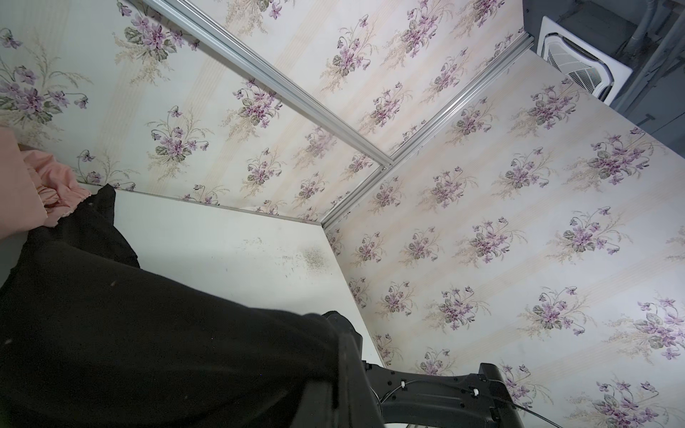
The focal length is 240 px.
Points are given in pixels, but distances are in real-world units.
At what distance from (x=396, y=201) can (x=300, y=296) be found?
0.502 metres

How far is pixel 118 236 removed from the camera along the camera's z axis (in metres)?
0.442

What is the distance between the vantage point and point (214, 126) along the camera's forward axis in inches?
22.40

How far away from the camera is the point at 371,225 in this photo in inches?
39.70

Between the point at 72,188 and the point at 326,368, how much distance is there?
23.19 inches

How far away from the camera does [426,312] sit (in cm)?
84.6

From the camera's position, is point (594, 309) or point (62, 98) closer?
point (62, 98)

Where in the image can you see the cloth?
(148, 334)

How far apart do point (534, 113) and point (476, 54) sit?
248mm

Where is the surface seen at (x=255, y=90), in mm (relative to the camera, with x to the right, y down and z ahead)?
(-191, -261, 557)

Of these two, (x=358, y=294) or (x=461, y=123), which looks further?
(x=358, y=294)

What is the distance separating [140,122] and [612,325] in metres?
1.171

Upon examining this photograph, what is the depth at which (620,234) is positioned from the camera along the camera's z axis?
1.995 feet

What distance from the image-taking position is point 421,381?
359 millimetres

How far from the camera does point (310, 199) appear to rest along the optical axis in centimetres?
95.6

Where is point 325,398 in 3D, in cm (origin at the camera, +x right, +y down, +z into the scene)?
(-0.3, 4.6, 6.3)

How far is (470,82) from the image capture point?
0.823 metres

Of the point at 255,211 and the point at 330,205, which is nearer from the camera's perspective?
the point at 255,211
